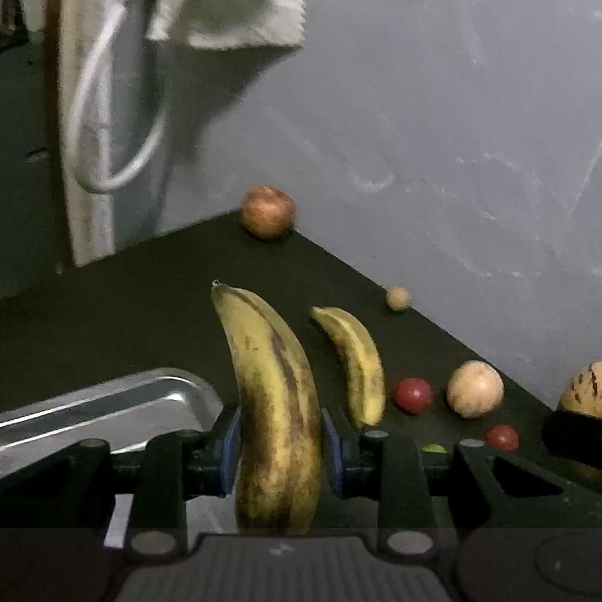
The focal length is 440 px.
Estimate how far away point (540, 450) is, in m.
0.359
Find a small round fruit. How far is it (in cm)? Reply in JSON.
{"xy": [397, 298], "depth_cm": 46.4}
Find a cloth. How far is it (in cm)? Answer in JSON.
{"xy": [236, 2], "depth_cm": 40.5}
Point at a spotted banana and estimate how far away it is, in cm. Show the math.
Location: (272, 391)
Opposite edges: (241, 409), (318, 400)
Span in the image = sqrt((318 - 241)^2 + (409 - 400)^2) = 78 px
Actual span: about 2.7 cm
Depth = focal length * actual span / span in the image = 440 * 2.7 / 78 = 15.2 cm
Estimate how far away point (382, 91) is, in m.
0.402
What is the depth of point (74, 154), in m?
0.480
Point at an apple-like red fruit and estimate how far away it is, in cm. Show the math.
Location: (269, 212)
Opposite edges: (240, 211), (295, 215)
Span in the image = sqrt((295 - 240)^2 + (215 - 211)^2) = 55 px
Actual span: about 6.6 cm
Depth = focal length * actual span / span in the image = 440 * 6.6 / 55 = 52.8 cm
